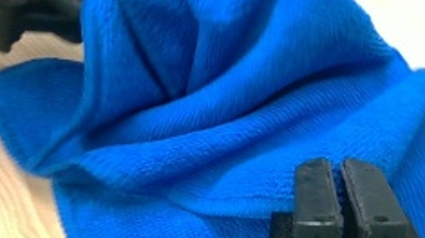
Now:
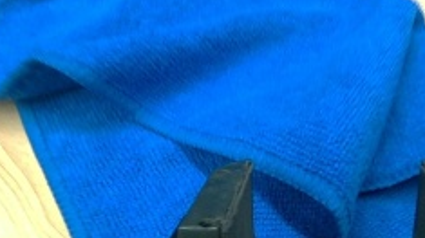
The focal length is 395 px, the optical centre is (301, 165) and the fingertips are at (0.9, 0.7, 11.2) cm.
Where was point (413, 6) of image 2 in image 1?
out of view
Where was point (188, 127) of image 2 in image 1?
[212, 197]
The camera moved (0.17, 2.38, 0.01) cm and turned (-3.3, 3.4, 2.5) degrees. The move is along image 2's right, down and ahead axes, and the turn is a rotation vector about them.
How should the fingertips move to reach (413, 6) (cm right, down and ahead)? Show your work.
Same point in image 1: out of view, so can't triangulate
Depth by eye ≈ 18.1 cm
Right of the camera = (x − centre x) × depth / focal length = (413 − 301) × 18.1 / 395 = 5.1 cm
Down from the camera = (y − centre y) × depth / focal length = (6 − 165) × 18.1 / 395 = -7.3 cm
Offset = (right, down, depth) − fingertips = (5.1, -7.3, 18.1) − (0.9, 0.7, 11.2) = (4.2, -8.0, 6.9) cm
Would closing now pinch that exact spot? no
